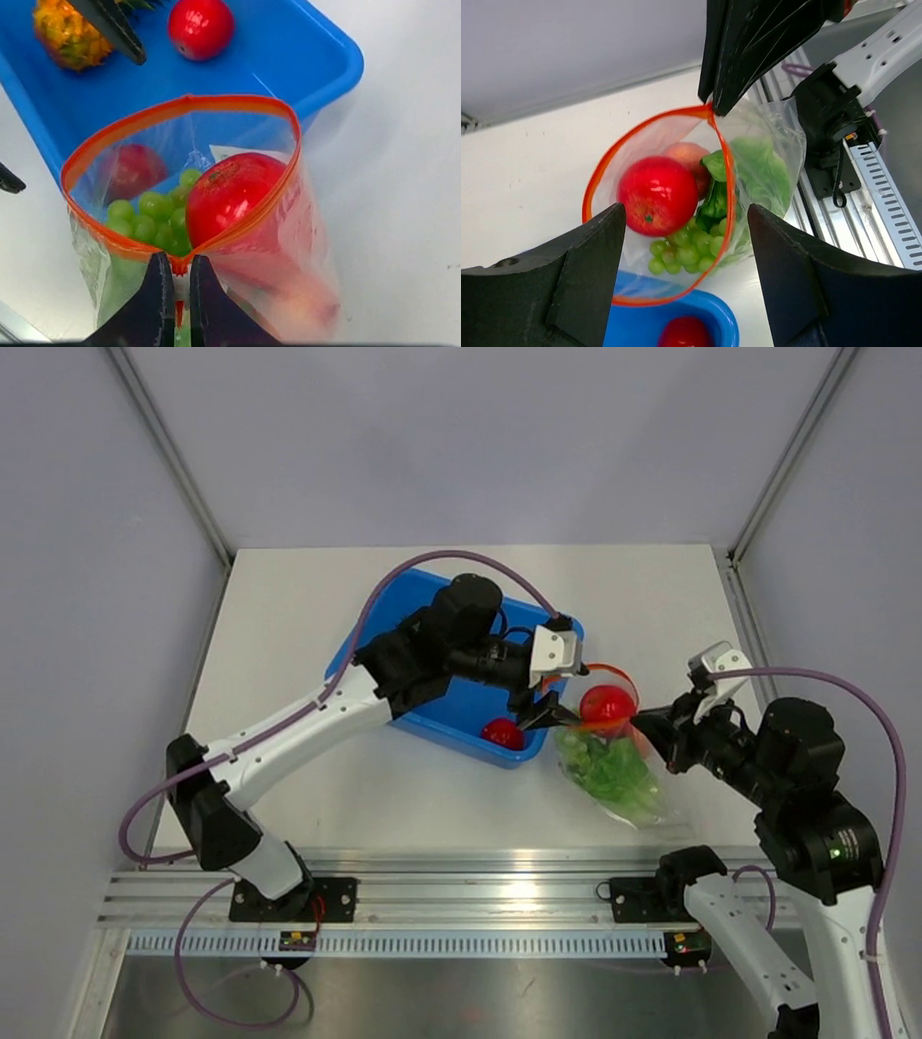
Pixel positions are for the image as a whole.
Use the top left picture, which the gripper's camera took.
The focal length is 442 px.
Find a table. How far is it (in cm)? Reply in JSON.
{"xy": [433, 154], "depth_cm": 50.6}
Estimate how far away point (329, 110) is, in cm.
53.8
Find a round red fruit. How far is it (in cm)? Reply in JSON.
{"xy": [199, 24], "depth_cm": 51.9}
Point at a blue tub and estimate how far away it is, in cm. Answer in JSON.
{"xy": [286, 25], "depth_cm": 47.3}
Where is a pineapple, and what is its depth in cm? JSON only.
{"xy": [74, 31], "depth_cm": 50.3}
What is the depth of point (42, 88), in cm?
56.6
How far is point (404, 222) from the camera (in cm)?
47.6
